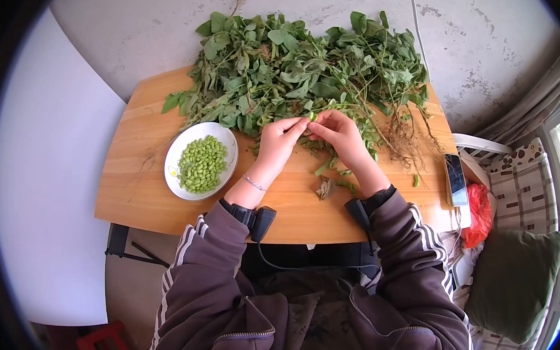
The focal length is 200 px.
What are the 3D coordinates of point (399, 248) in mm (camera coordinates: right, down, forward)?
(221, 136, 301)

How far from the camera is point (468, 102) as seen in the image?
0.612 m

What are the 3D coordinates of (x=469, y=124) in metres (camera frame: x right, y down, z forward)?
(1.126, -0.323, 0.745)

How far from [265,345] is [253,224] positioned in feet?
0.767

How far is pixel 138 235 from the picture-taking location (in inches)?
44.25

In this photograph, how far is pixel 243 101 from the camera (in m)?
0.475

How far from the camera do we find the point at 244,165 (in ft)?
1.525

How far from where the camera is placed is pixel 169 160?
0.451m

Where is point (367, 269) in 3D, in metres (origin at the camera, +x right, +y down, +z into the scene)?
(0.243, 0.268, 0.472)

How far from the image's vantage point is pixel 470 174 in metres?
0.607

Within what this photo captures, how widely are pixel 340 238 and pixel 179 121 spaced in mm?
543

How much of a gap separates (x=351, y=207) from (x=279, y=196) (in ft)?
0.523

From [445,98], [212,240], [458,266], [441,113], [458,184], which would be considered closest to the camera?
[212,240]

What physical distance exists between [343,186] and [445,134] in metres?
0.404

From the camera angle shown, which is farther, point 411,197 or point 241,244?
point 411,197

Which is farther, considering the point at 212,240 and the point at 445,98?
the point at 445,98

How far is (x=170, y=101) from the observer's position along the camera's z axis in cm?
55.2

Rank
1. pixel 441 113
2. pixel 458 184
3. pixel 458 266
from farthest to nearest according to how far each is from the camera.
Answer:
pixel 458 266
pixel 441 113
pixel 458 184

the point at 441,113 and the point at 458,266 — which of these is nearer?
the point at 441,113

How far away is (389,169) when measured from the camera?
429 millimetres

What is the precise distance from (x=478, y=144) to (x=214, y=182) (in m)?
1.044

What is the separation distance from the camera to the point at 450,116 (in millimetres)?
768

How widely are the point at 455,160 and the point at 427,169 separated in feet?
0.347
